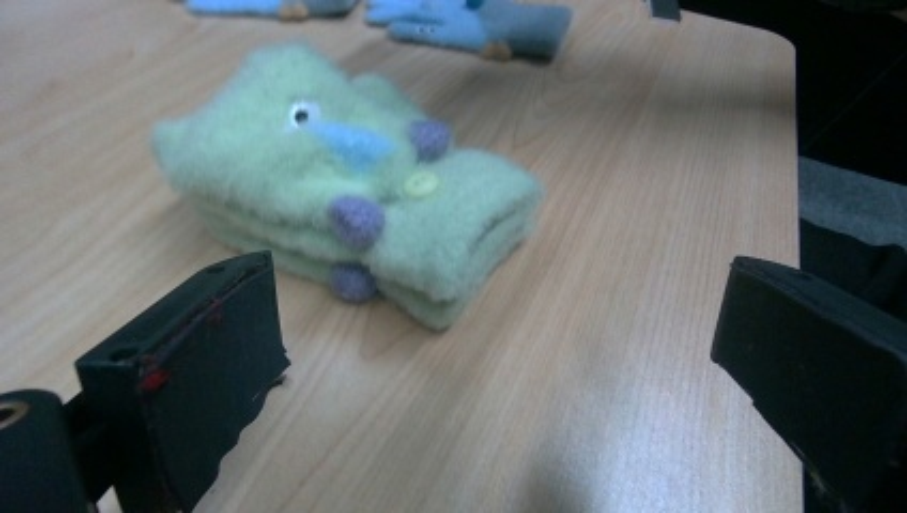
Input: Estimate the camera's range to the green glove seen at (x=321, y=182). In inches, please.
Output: Close to 5.5 inches.
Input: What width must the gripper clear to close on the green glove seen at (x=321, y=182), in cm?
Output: Roughly 10.4 centimetres.
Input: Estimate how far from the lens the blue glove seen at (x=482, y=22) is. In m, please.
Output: Approximately 0.288 metres.
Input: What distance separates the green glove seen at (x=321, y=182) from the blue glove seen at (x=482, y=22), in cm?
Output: Close to 20.1 centimetres.
